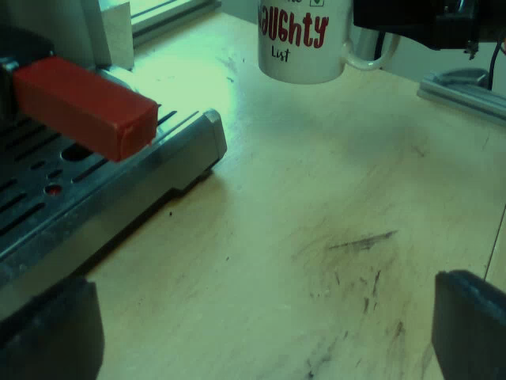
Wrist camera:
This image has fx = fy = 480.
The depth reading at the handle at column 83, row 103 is 15 centimeters.
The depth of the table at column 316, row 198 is 43 centimeters.
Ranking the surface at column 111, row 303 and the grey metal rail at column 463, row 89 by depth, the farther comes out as the grey metal rail at column 463, row 89.
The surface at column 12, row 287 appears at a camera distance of 27 centimeters.
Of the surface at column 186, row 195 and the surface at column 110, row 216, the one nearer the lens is the surface at column 110, row 216.
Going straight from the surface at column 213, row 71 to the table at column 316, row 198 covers 24 centimeters.
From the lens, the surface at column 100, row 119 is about 15 centimeters away.
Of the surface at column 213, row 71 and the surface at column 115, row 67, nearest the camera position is the surface at column 115, row 67.
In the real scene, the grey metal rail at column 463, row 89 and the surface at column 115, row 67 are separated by 40 centimeters, point to point.
